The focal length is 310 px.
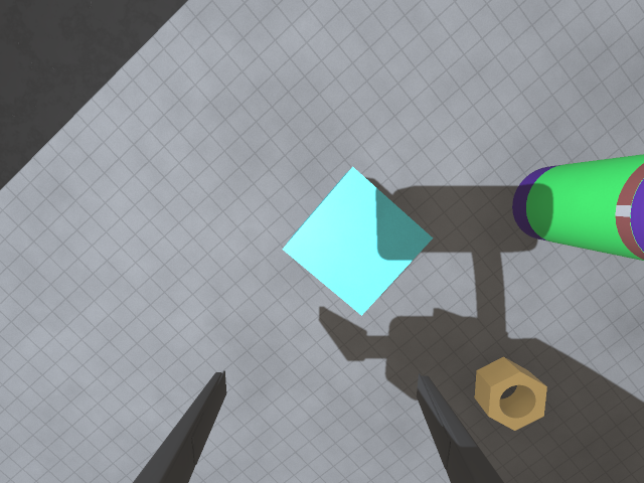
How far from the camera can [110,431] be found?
0.795ft

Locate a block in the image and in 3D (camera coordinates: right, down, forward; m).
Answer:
(356, 242), at (0.018, 0.000, 0.164)

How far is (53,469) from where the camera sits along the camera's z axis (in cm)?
24.7

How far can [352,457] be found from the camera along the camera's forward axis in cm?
24.5

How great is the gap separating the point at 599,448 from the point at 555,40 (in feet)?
0.983

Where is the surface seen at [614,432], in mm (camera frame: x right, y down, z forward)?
(225, 147, 241)

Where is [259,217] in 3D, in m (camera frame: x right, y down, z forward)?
(-0.044, -0.016, 0.218)

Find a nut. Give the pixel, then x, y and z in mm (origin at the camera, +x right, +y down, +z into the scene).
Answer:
[518, 401], at (143, 117, 229)

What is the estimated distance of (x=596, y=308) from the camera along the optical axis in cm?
22.7

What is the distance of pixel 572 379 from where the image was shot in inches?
9.26

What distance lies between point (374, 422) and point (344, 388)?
36 mm

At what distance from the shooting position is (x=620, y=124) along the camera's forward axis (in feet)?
0.684

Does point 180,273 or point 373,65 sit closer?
point 373,65

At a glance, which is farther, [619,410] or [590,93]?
[619,410]

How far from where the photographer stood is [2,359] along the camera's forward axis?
0.767ft

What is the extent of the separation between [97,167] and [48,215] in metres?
0.050

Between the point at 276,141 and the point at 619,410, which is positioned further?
the point at 619,410

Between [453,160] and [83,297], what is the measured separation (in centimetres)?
27.9

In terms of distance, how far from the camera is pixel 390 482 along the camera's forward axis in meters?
0.248
